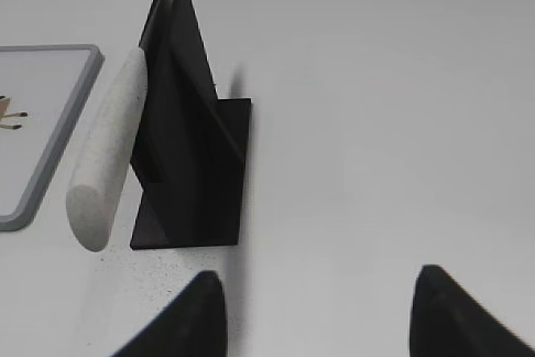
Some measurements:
The separation between the fingertips and the stand @ (193, 141) measures 12 in.
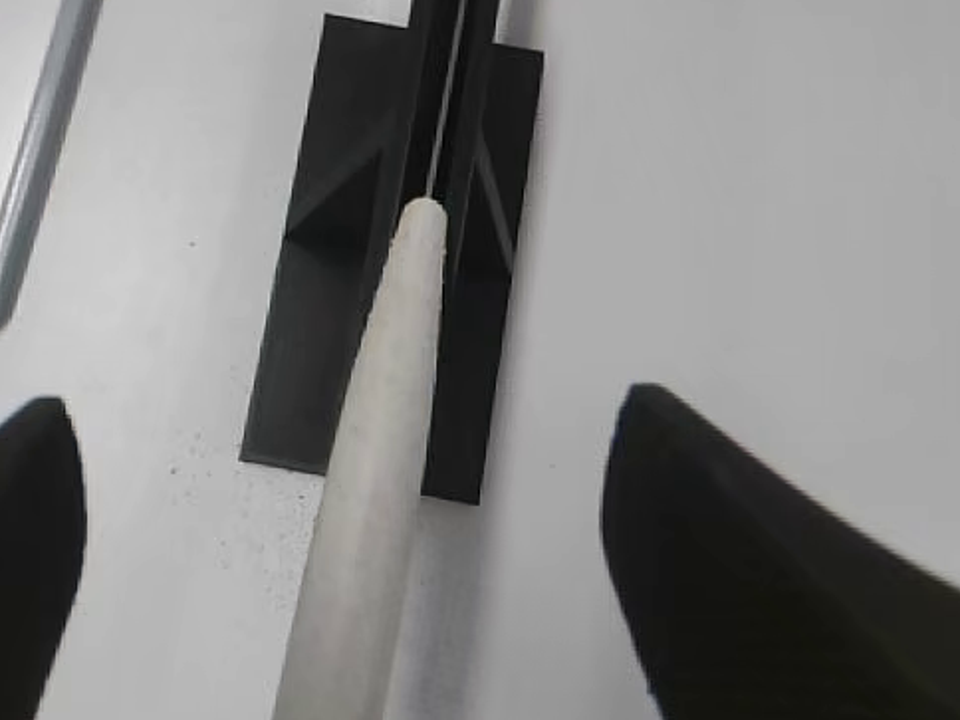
The separation between the fingertips and the handle @ (377, 479) measures 2 in.
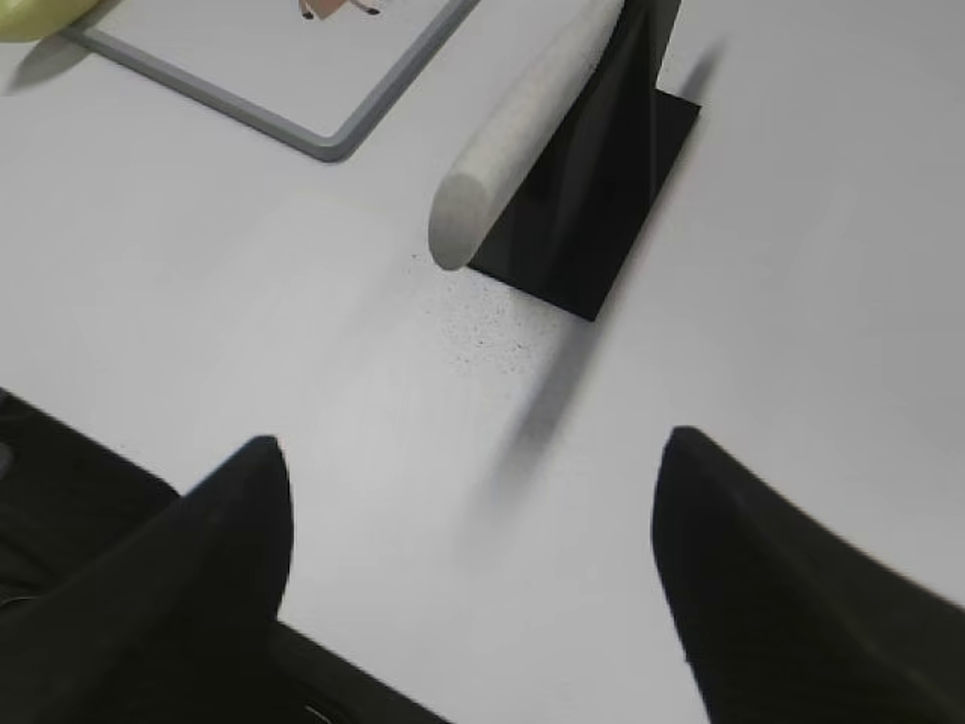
The separation between the fingertips and the black stand @ (594, 228) measures 11 in.
